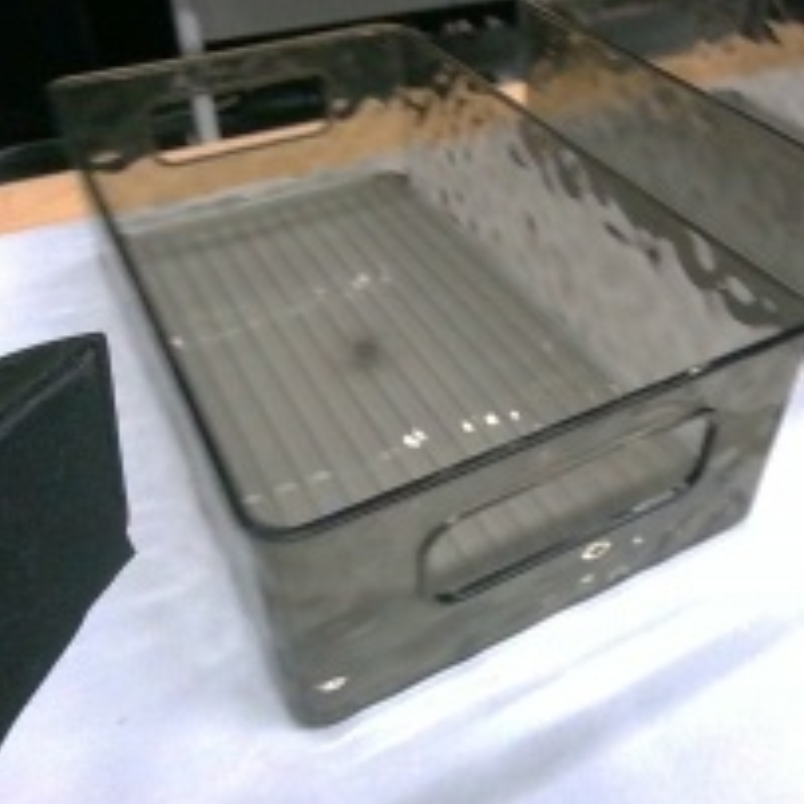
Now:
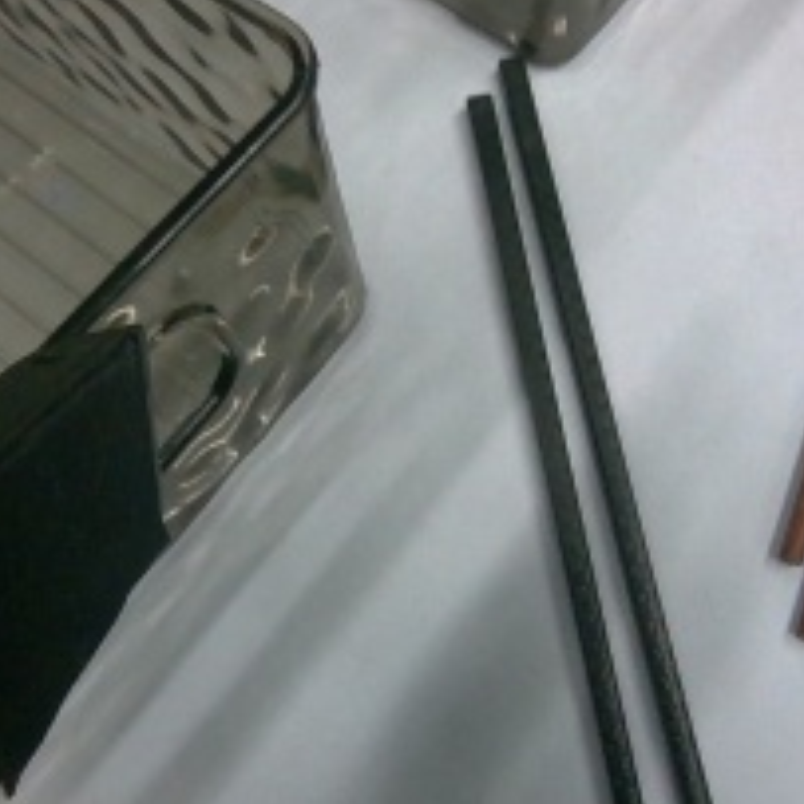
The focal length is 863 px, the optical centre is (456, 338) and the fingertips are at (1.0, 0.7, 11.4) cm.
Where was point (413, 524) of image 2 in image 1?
[752, 651]
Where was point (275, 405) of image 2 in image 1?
[683, 537]
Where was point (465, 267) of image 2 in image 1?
out of view
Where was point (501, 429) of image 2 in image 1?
out of view
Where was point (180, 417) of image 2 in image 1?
[663, 485]
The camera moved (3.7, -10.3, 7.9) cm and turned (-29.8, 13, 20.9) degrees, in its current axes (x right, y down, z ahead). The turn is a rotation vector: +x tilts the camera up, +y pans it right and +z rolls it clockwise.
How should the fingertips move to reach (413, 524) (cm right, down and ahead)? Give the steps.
In image 1: (752, 651)
Lens distortion: small
Corrected for the turn = (752, 651) rotated by (29.8, -13, -20.9) degrees = (547, 109)
Disparity in y = 109 - 524 = -415 px
Pixels from centre = 109 - 338 = -229 px
Depth = (focal length * move down - pixels from centre * move ahead) / disparity = (863 * (-10.3) - (-229) * 7.9) / (-415) = (-8888.9 - (-1809.1)) / (-415) = -7079.8 / (-415) = 17.1 cm
Right of the camera = (x - centre x) * depth / focal length = (413 - 456) * 17.1 / 863 = -0.9 cm
Down from the camera = (y - centre y) * depth / focal length = (524 - 338) * 17.1 / 863 = 3.7 cm
From the fingertips = (right, down, depth) - fingertips = (-0.9, 3.7, 17.1) - (1.0, 0.7, 11.4) = (-1.9, 3.0, 5.7) cm
Would the fingertips close on that exact spot? no
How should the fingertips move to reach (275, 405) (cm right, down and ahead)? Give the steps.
In image 1: (683, 537)
Lens distortion: small
Corrected for the turn = (683, 537) rotated by (29.8, -13, -20.9) degrees = (459, 26)
Disparity in y = 26 - 405 = -379 px
Pixels from centre = 26 - 338 = -312 px
Depth = (focal length * move down - pixels from centre * move ahead) / disparity = (863 * (-10.3) - (-312) * 7.9) / (-379) = (-8888.9 - (-2464.8)) / (-379) = -6424.1 / (-379) = 17.0 cm
Right of the camera = (x - centre x) * depth / focal length = (275 - 456) * 17.0 / 863 = -3.6 cm
Down from the camera = (y - centre y) * depth / focal length = (405 - 338) * 17.0 / 863 = 1.3 cm
From the fingertips = (right, down, depth) - fingertips = (-3.6, 1.3, 17.0) - (1.0, 0.7, 11.4) = (-4.6, 0.6, 5.6) cm
Would the fingertips close on that exact spot? no
